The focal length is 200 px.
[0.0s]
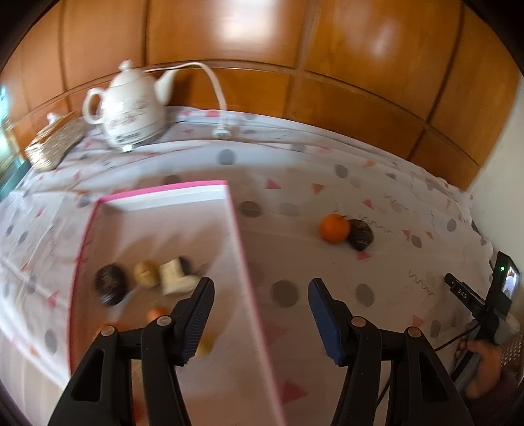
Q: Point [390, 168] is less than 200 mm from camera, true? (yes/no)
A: No.
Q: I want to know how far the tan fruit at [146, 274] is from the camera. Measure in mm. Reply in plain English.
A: Depth: 167 mm.
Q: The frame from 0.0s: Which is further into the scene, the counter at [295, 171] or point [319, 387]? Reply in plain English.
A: My answer is the counter at [295, 171].
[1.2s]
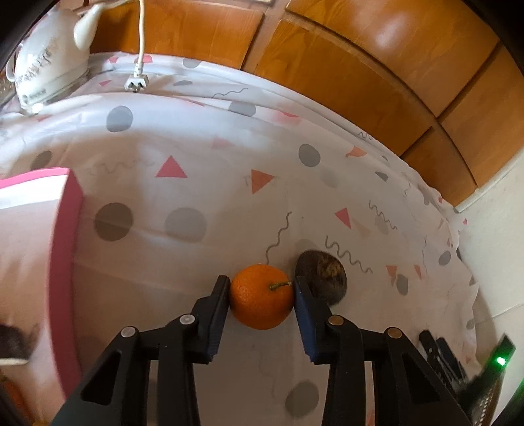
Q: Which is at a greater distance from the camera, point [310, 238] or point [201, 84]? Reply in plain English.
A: point [201, 84]
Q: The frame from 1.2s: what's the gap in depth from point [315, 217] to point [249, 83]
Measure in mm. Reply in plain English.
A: Just about 61 mm.
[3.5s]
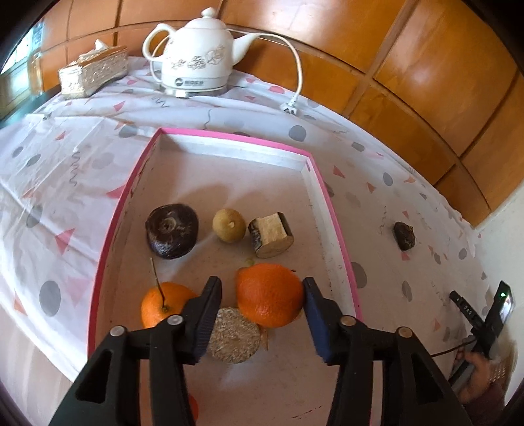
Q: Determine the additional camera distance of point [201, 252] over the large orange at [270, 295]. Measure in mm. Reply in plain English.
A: Something like 58 mm.
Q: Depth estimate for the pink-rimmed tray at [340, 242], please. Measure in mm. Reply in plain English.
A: Close to 169 mm.
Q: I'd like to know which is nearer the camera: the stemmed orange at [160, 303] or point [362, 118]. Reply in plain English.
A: The stemmed orange at [160, 303] is nearer the lens.
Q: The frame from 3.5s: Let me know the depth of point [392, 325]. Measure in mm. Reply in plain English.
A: It's about 172 mm away.
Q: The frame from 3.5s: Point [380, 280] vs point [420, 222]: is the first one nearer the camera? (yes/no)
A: Yes.
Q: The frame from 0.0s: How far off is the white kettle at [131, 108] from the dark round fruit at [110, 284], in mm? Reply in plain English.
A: It comes to 328 mm.
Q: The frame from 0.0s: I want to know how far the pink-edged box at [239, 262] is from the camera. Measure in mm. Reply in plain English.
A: That's 191 mm.
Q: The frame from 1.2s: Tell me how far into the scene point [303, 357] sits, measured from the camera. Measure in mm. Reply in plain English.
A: The depth is 122 mm.
